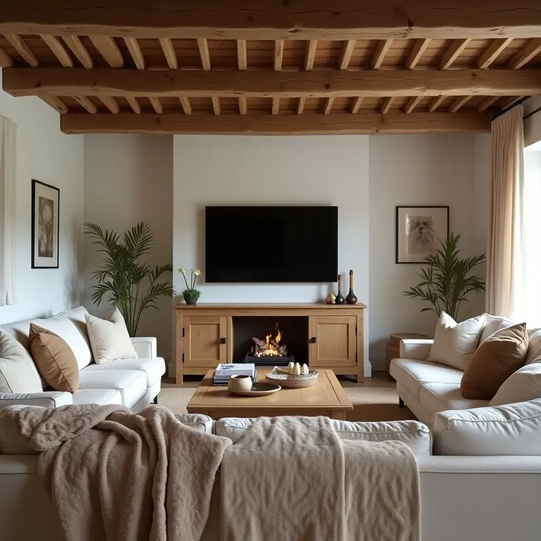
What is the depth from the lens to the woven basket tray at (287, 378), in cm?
343.9
